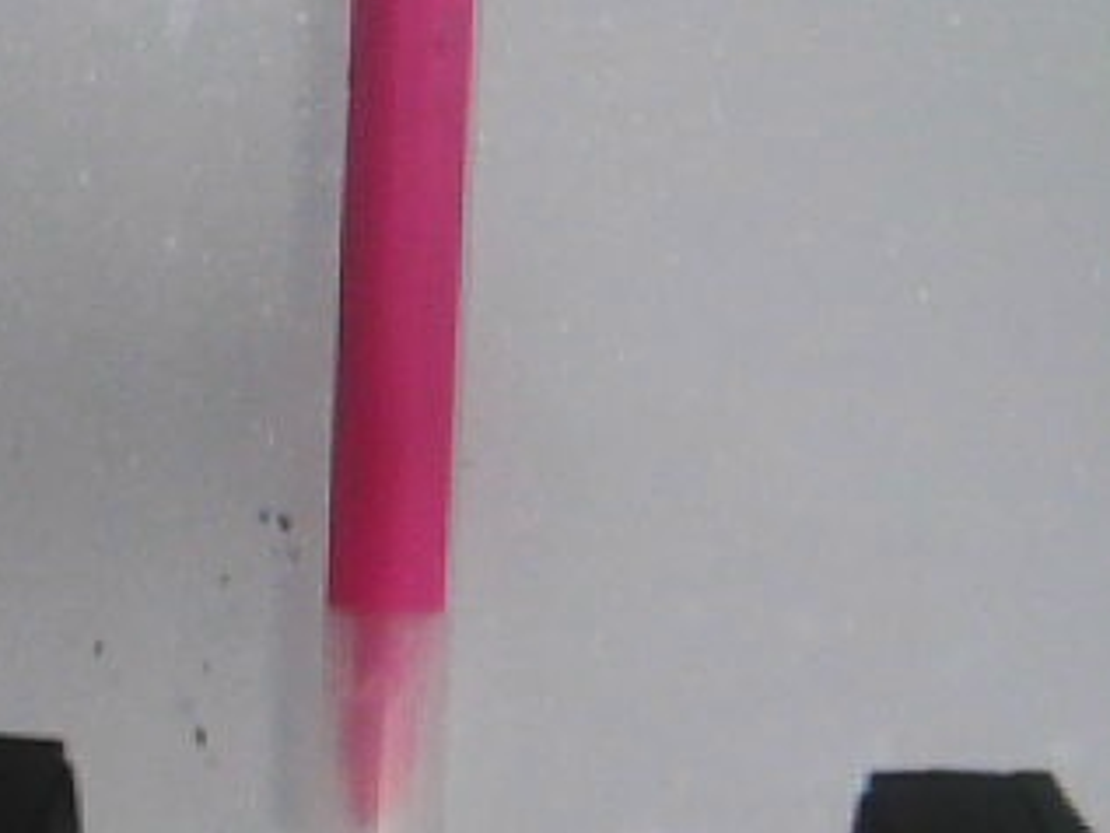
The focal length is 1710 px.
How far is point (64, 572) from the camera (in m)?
0.233
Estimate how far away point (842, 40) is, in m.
0.236
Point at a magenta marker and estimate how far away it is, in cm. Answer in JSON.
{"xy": [400, 152], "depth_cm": 22.2}
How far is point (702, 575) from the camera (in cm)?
23.4
